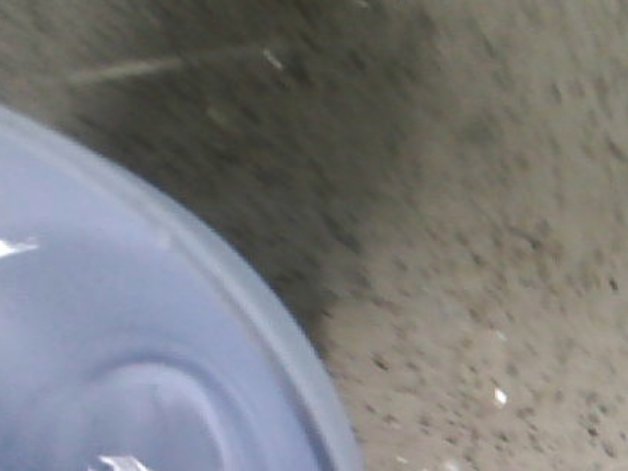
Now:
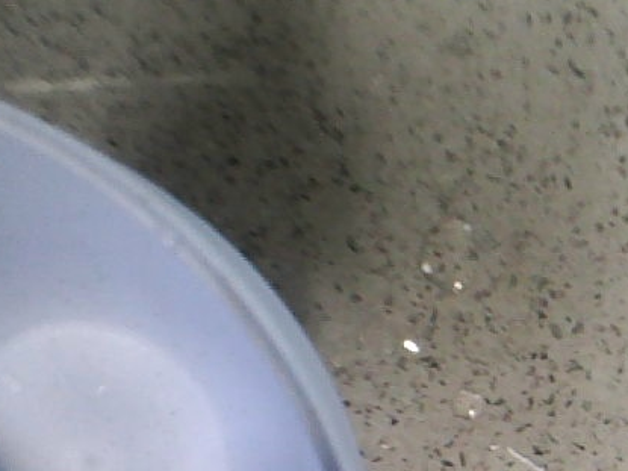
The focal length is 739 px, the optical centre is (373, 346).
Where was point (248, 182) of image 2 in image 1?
hidden
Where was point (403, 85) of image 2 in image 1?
[423, 188]
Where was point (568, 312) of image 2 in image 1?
[620, 428]
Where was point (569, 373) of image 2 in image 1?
out of view
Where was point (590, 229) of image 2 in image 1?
out of view
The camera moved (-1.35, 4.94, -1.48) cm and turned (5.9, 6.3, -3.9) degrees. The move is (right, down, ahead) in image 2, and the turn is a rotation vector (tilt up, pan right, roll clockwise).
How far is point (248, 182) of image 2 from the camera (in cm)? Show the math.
Match in image 1: hidden, so can't triangulate
Estimated depth: about 19.6 cm
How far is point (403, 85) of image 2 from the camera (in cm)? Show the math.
Match in image 1: (423, 188)
Lens distortion: small
Corrected for the turn = (423, 188) rotated by (-5.9, -6.3, 3.9) degrees = (349, 267)
Disparity in y = 267 - 85 = 182 px
Pixels from centre = 267 - 346 = -79 px
Depth = (focal length * move down - pixels from centre * move ahead) / disparity = (739 * 4.94 - (-79) * (-1.48)) / 182 = (3650.66 - 116.92) / 182 = 3533.74 / 182 = 19.4 cm
